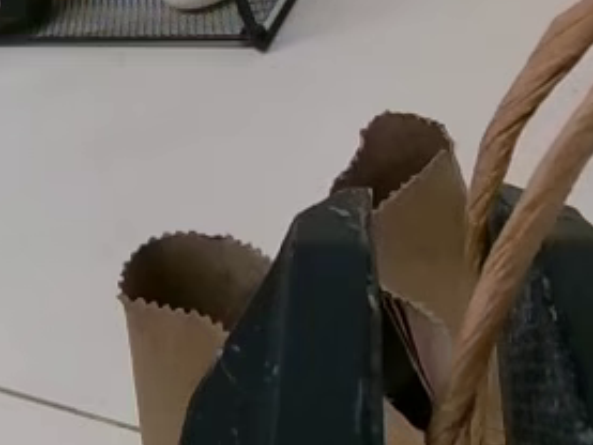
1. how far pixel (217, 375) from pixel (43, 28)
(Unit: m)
The distance is about 0.496 metres.
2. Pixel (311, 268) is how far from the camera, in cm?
Around 7.5 centimetres.
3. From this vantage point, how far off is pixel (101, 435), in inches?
Approximately 11.8 inches.
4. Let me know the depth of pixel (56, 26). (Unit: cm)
Roughly 52.1 centimetres.
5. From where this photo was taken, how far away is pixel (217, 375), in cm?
Roughly 7.1 centimetres from the viewpoint.
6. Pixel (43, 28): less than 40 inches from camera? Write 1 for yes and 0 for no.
1
